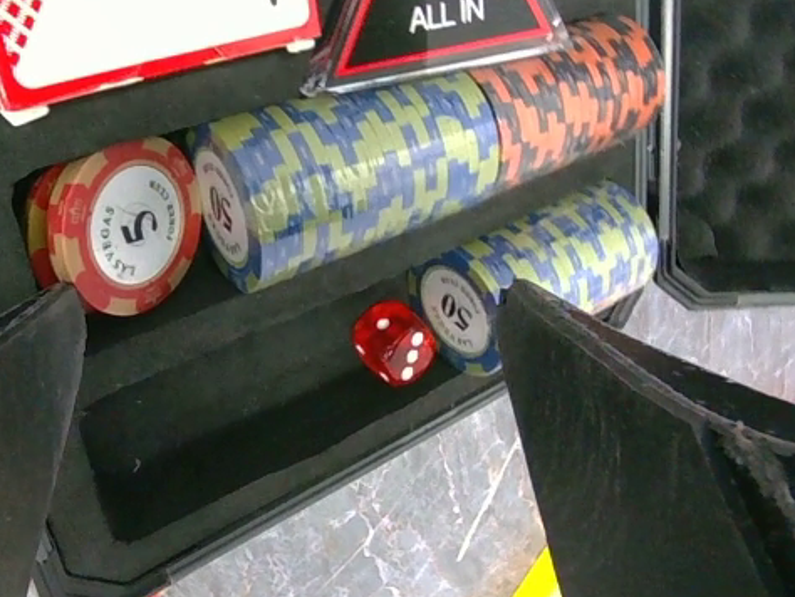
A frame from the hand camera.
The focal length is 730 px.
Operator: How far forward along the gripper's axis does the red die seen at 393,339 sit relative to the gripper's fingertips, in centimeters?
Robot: Roughly 2.1 cm ahead of the tips.
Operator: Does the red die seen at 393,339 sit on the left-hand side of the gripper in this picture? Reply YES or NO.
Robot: NO.
